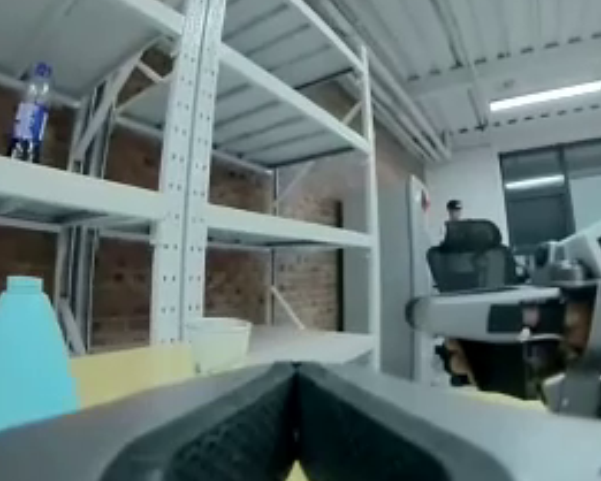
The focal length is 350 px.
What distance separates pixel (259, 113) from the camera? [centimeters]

approx. 115.9 centimeters

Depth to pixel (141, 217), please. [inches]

approx. 23.6 inches

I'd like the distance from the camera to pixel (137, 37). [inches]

approx. 28.0 inches

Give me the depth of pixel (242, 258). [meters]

approx. 1.731 meters

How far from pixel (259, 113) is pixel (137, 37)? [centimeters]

approx. 51.7 centimeters

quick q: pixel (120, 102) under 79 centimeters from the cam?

no

